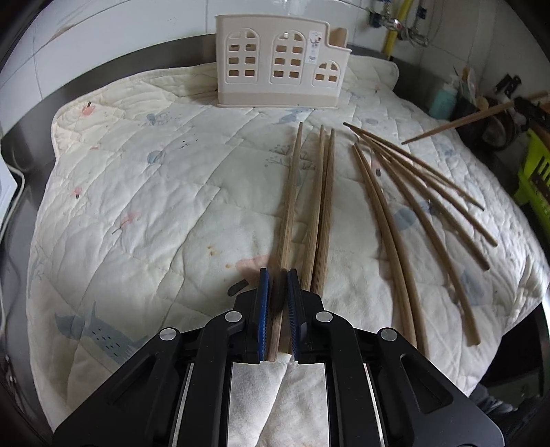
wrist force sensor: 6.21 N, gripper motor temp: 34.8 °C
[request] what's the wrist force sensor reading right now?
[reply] the wrist force sensor is reading 6.21 N.
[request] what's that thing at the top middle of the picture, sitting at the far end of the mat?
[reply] it's a white plastic basket-like holder with slotted openings in its sides.
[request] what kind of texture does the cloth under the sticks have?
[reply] it has a quilted texture with stitched lines and some faded coloured patches.
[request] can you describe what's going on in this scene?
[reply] a bunch of thin wooden sticks is spread out on a pale quilted mat, with a white slotted container at the far end. black gripper fingers reach in from the bottom of the view, close to some of the sticks. there's some clutter around the edges, including cables and something bright green on the right.
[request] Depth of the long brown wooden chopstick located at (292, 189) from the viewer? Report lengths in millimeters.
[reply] 170
